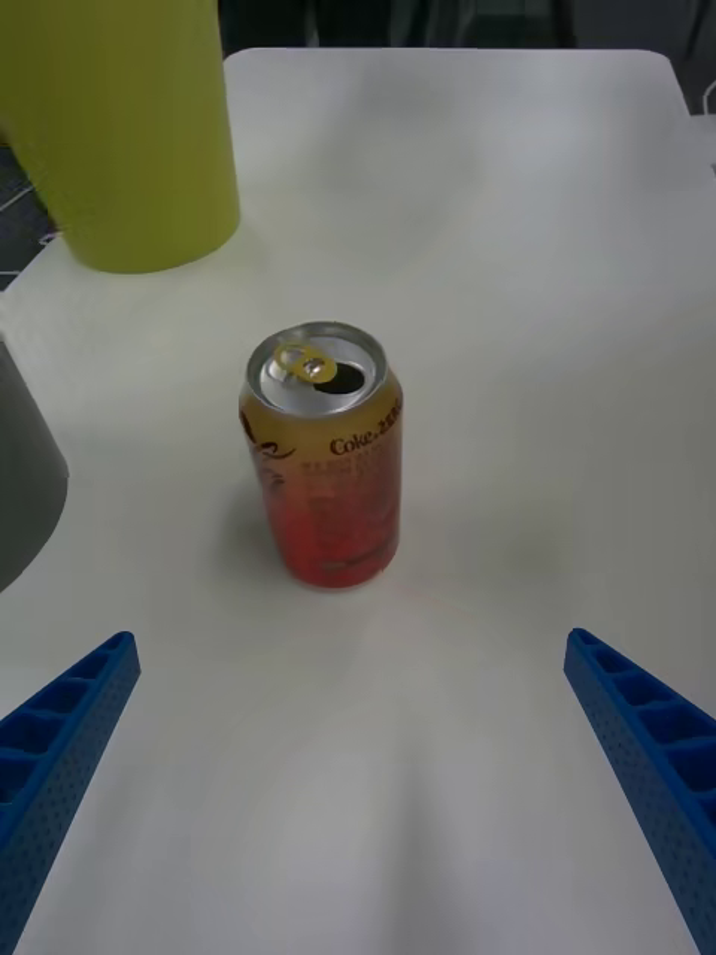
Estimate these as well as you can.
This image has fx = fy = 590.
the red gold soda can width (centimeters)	6.1
